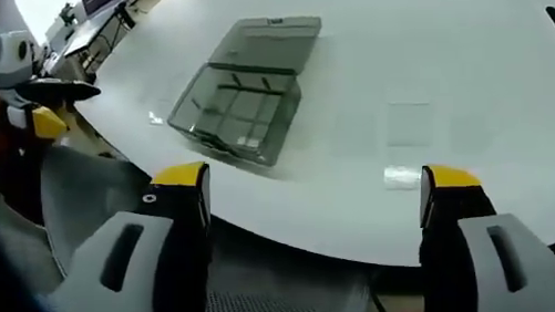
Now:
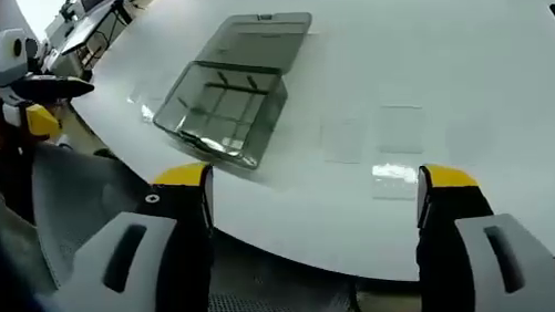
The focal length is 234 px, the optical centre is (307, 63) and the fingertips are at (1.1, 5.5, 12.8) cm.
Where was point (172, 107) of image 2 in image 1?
[186, 108]
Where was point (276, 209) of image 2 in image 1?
[293, 203]
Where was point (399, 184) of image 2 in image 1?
[410, 176]
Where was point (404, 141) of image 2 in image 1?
[413, 135]
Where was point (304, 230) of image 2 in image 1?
[321, 222]
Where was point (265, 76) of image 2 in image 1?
[280, 77]
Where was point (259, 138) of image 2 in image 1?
[277, 137]
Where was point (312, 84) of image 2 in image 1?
[324, 85]
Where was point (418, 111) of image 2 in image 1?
[424, 107]
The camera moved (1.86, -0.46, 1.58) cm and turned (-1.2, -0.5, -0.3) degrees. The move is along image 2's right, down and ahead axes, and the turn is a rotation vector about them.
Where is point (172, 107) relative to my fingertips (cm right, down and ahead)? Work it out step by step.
In image 1: (186, 108)
Lens distortion: too large to triangulate
Depth by eye ≈ 29.4 cm
Right of the camera ≈ -19.7 cm
Down from the camera ≈ 6.4 cm
Offset = (right, down, depth) − fingertips = (-19.7, 6.4, 29.4) − (1.1, 5.5, 12.8) = (-20.8, 0.9, 16.6) cm
Would the fingertips close on that exact spot? no
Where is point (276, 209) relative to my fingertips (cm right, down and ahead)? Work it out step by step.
In image 1: (293, 203)
Lens distortion: too large to triangulate
Depth by eye ≈ 20.3 cm
Right of the camera ≈ -3.2 cm
Down from the camera ≈ 14.9 cm
Offset = (right, down, depth) − fingertips = (-3.2, 14.9, 20.3) − (1.1, 5.5, 12.8) = (-4.3, 9.4, 7.5) cm
Would the fingertips close on that exact spot? no
